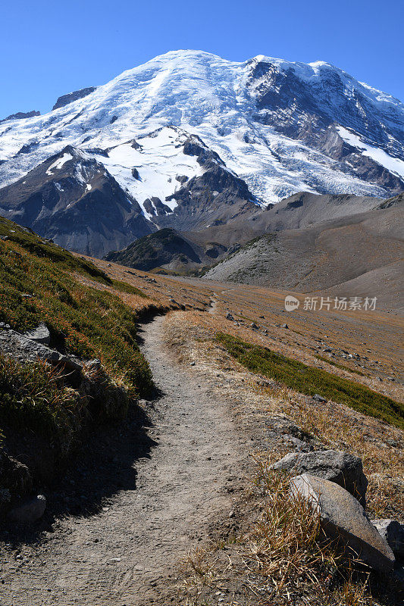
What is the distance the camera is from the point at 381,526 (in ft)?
21.2

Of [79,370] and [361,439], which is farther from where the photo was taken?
[361,439]

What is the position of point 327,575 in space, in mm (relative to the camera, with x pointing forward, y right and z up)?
(5551, 1884, -4106)

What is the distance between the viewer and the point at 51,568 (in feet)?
18.0

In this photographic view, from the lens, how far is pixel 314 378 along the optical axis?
23.7 m

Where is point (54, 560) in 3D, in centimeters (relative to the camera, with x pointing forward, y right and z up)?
(567, -228, -397)

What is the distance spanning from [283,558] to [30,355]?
22.0 ft

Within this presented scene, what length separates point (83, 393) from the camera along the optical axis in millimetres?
9281

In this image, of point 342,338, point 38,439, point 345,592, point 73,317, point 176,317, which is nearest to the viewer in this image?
point 345,592

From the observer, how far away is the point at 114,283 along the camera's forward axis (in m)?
43.0

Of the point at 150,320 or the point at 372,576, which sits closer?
the point at 372,576

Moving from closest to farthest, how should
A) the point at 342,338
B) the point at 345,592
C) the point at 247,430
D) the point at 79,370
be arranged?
the point at 345,592, the point at 79,370, the point at 247,430, the point at 342,338

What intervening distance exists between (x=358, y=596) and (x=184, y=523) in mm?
3064

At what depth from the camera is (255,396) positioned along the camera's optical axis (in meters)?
14.4

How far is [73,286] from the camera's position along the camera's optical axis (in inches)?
795

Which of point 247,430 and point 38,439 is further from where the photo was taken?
point 247,430

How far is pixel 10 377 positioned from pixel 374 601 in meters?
7.42

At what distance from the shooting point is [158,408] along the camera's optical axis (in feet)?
43.9

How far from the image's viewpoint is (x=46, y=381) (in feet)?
26.7

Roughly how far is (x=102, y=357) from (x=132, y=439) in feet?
9.51

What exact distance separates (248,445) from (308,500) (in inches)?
164

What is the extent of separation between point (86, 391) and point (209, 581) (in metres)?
5.51

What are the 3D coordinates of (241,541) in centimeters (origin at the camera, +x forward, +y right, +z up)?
(616, 66, -399)
